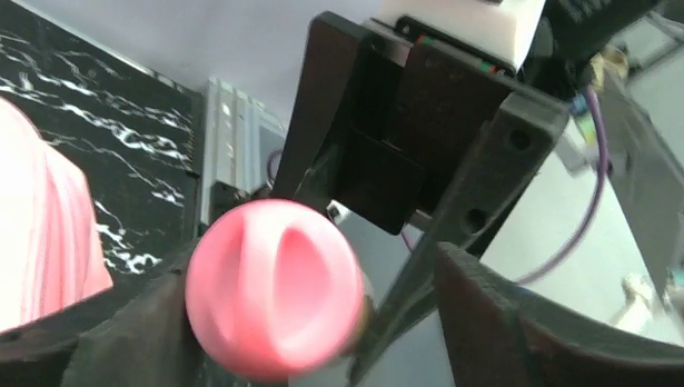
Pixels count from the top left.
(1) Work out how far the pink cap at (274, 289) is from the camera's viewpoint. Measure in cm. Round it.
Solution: 11
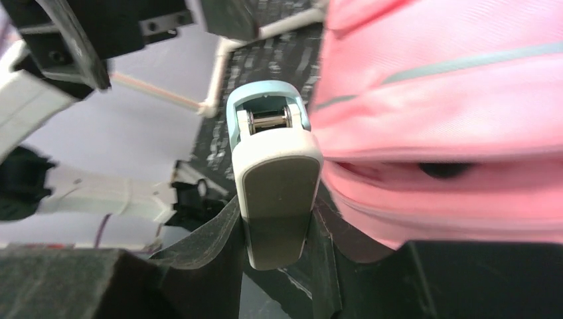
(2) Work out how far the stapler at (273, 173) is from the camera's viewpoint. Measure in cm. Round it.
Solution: 9
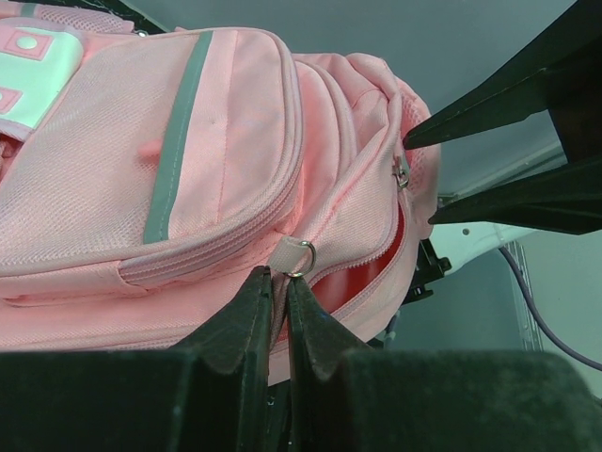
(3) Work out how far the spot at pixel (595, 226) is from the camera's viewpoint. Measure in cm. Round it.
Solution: 19
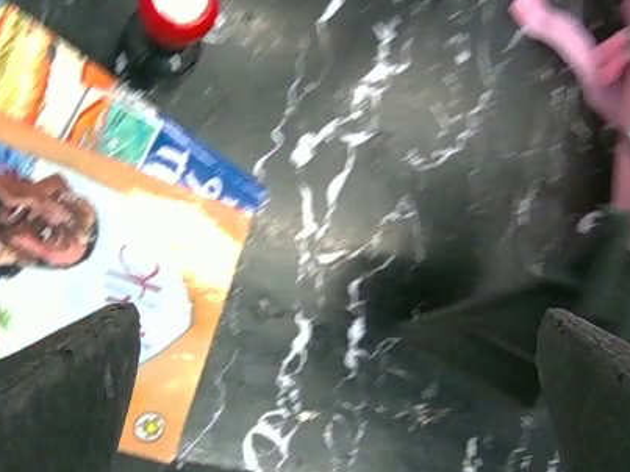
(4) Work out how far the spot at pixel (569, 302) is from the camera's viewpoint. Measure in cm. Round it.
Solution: 29
